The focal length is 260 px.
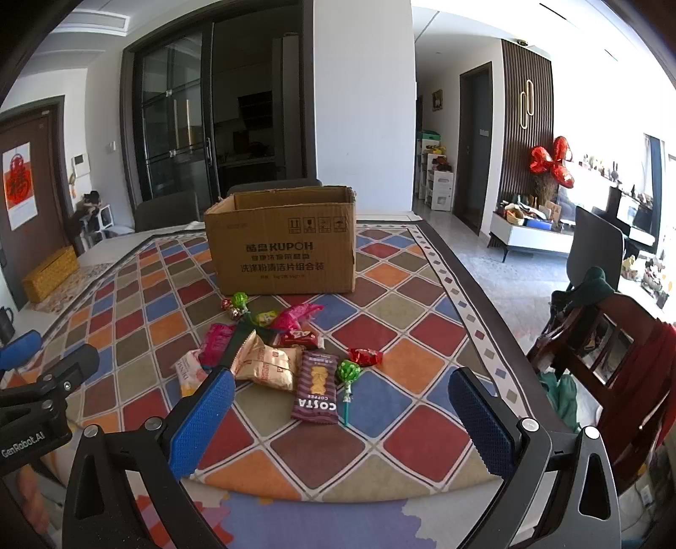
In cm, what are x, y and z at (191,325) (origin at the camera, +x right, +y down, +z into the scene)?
(-23.5, 5.4, 35.7)

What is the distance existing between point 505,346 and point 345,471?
0.265 meters

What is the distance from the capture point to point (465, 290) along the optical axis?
425 millimetres

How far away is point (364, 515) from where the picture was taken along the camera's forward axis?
0.150 m

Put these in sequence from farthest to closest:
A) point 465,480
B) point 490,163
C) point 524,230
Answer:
point 490,163 → point 524,230 → point 465,480

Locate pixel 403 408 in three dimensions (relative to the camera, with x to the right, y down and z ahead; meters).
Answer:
(0.063, 0.119, 0.242)

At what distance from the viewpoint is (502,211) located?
2058mm

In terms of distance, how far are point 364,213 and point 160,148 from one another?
1.753 m

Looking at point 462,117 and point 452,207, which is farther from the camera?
point 452,207

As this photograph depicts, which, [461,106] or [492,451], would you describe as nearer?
[492,451]

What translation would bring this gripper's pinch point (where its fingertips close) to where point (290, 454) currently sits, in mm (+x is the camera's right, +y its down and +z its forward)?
(-47, 111, 71)

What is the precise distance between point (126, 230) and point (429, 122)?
4617 millimetres

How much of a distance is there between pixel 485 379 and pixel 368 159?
143.7 centimetres

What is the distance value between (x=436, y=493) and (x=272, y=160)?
11.820ft

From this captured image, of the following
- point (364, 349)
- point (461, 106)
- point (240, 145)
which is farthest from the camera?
point (240, 145)

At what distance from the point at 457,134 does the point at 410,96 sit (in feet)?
7.333

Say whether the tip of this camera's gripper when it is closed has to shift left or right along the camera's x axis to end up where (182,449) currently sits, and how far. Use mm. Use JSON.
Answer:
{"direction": "left", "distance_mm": 49}

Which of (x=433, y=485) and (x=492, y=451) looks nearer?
(x=492, y=451)

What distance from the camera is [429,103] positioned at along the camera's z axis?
3459 millimetres

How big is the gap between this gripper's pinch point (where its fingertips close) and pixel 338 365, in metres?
0.176

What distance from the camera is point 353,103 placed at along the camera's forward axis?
1.207 metres

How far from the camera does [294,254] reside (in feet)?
1.234

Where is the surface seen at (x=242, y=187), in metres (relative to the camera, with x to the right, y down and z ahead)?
(-0.358, -0.377, 0.845)

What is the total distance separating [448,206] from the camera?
339.2 cm

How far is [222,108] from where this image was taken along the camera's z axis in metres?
2.735

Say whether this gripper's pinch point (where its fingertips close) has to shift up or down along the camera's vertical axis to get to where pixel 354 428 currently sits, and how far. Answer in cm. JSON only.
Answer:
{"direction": "down", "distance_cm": 9.5}

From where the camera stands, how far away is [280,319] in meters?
0.331
